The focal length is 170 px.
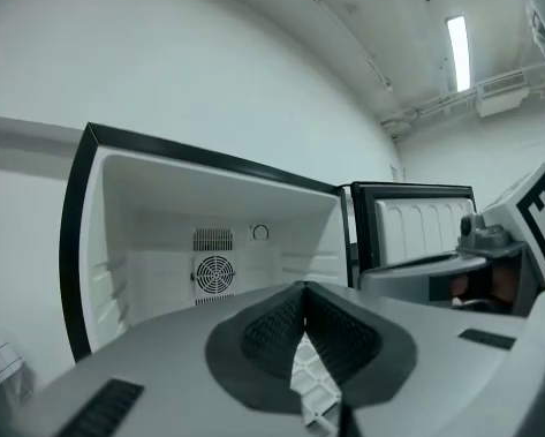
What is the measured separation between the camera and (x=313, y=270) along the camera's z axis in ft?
1.240

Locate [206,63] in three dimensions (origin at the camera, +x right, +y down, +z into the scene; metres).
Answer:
(-0.399, -0.823, 0.734)

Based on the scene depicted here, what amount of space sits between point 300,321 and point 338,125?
5.889 feet

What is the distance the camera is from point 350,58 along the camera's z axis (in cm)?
141.6

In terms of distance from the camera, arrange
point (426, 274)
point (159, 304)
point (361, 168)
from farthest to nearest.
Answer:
point (361, 168) > point (159, 304) > point (426, 274)

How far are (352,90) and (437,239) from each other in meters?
2.572

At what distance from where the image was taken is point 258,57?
3.142 ft

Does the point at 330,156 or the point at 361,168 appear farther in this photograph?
the point at 361,168

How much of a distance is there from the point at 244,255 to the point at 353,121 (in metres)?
2.059

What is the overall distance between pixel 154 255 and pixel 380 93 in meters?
3.038

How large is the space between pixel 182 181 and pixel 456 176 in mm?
3826

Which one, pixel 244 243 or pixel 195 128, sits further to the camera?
pixel 195 128

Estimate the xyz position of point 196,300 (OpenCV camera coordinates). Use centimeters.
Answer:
(-16.5, 17.6, 36.1)

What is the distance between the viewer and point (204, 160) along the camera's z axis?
0.195 metres

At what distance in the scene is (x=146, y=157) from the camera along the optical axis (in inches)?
6.31

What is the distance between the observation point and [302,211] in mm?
388

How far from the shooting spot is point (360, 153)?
1.691 metres

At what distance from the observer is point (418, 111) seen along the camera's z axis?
6.454 ft

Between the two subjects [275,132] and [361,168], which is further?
[361,168]

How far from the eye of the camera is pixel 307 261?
39.6 centimetres

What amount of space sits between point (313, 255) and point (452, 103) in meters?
3.651

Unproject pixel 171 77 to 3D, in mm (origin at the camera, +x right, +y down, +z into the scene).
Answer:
(-509, -633, 629)

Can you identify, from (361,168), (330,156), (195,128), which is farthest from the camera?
(361,168)
